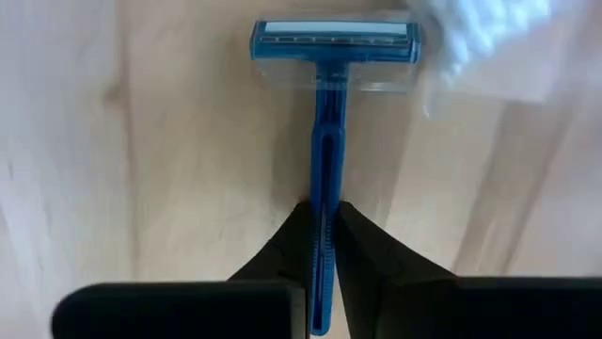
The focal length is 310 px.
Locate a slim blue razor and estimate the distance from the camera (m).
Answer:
(324, 141), 0.093 m

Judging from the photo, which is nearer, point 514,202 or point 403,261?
point 403,261

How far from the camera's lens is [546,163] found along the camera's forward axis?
0.357 ft

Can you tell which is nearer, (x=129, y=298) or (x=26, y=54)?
(x=129, y=298)

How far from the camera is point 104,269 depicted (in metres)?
0.114

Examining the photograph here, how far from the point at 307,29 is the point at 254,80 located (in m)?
0.023

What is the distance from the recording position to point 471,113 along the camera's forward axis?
0.100m

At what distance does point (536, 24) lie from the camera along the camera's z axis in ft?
0.300

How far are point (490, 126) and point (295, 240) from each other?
3.05 inches

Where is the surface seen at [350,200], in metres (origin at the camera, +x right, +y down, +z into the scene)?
(0.018, 0.011, 0.109)

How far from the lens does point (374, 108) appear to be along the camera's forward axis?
0.321ft

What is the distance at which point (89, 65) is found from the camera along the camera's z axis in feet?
0.288

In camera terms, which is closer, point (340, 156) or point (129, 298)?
point (129, 298)

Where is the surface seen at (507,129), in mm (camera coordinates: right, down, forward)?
(70, -13, 103)

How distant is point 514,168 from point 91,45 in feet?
0.466

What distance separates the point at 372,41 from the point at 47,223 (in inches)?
4.75

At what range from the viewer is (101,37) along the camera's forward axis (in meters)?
0.085

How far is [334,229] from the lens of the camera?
0.328 feet
